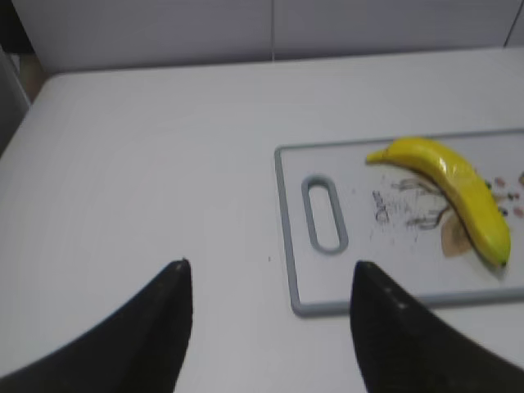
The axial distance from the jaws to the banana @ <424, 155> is 13.5 inches.
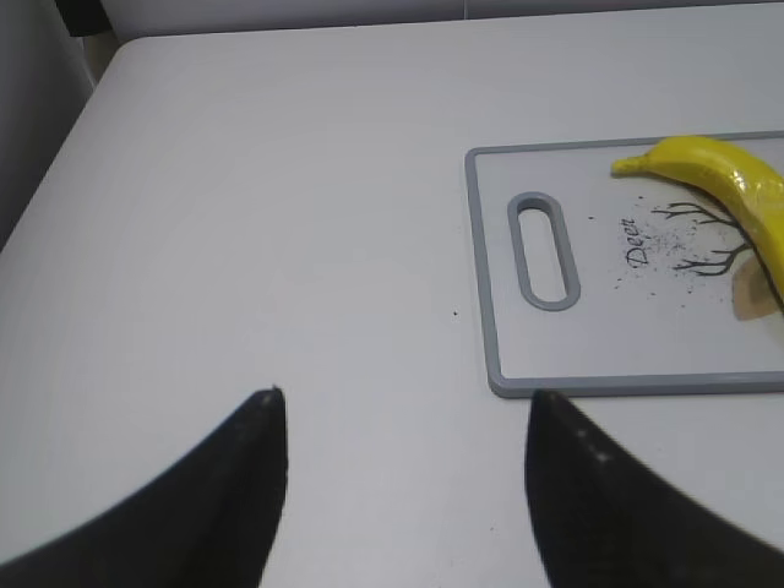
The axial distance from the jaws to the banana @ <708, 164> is 13.1 inches.
